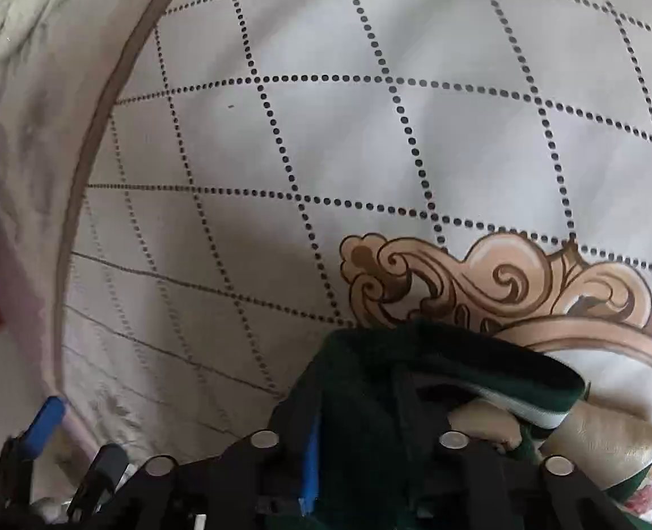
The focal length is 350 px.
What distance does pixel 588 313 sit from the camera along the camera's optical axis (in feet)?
0.37

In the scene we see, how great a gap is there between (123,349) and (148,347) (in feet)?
0.11

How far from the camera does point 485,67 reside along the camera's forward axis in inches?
4.24

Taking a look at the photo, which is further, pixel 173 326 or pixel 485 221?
pixel 173 326

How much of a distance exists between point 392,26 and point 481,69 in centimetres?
3.9

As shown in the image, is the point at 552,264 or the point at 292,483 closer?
the point at 292,483

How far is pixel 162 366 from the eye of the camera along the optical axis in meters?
0.21

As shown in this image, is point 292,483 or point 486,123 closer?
point 292,483

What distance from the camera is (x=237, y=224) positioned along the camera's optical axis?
0.16 metres

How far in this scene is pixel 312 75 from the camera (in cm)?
13.2

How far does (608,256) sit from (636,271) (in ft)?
0.05

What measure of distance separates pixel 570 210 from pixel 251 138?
13.6cm

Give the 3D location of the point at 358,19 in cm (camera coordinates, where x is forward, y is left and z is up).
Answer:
(11.9, -1.2, 10.2)

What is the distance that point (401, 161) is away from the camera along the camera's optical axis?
128mm

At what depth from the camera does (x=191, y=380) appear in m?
0.20

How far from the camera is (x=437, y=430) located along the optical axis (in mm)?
79

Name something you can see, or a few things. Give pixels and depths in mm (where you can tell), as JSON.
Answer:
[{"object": "bedspread", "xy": [417, 97], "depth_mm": 120}, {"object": "green garment", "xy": [360, 408]}]

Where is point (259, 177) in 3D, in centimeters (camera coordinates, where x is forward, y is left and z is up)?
(15.1, 2.9, 3.9)
